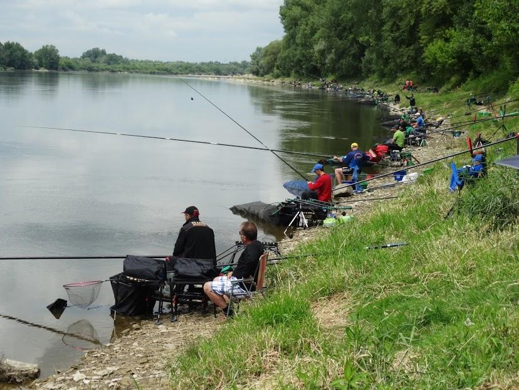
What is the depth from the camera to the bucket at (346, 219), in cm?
1195.3
